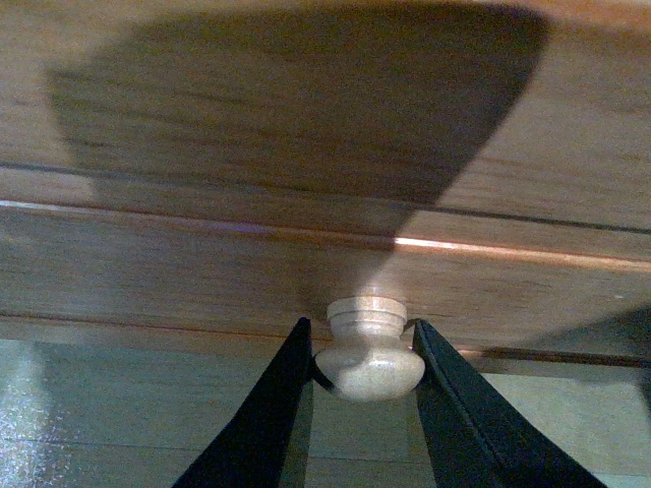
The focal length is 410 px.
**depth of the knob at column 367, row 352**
approx. 77 millimetres

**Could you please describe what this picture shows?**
Two dark gripper fingers are positioned around a pale, rounded knob on a wooden surface that looks like the front of a drawer, with shadows falling across the wood.

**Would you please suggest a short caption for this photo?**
Gripper at a wooden drawer knob

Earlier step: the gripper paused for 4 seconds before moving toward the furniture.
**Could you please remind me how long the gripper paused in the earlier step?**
The gripper paused for 4 seconds.

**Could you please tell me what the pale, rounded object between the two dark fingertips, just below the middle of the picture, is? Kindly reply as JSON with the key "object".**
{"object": "knob"}

